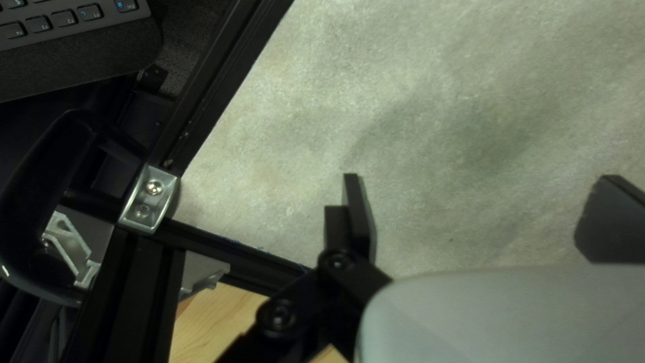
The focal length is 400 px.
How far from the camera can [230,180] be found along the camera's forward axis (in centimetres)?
22.5

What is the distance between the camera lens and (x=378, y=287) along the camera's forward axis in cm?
8.9

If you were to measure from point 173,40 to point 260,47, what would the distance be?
887mm

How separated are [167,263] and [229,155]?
66 mm

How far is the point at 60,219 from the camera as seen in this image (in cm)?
19.1

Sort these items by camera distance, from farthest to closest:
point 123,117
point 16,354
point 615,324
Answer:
point 123,117 > point 16,354 > point 615,324

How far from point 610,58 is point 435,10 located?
11.1 centimetres

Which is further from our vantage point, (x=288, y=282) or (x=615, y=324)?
(x=288, y=282)

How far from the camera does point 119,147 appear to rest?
0.324 meters

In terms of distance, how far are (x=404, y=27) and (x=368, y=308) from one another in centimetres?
15.1

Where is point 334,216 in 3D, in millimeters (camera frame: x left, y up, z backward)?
(-4, -12, -134)

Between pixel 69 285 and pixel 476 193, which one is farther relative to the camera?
pixel 476 193

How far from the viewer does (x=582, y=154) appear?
0.264m

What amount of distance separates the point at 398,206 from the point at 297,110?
9.9cm

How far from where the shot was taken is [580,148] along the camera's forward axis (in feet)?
0.853

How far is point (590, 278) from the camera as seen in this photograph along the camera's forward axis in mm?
81

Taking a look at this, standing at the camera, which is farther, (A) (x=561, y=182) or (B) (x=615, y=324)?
(A) (x=561, y=182)

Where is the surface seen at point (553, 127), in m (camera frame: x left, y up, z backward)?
(-0.139, 0.033, -0.245)

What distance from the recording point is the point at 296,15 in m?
0.177

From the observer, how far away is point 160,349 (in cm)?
17.5

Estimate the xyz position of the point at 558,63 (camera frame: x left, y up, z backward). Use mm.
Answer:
(-127, 64, -218)

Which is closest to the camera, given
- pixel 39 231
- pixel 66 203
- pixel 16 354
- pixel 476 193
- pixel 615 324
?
pixel 615 324

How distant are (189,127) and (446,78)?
0.447 ft
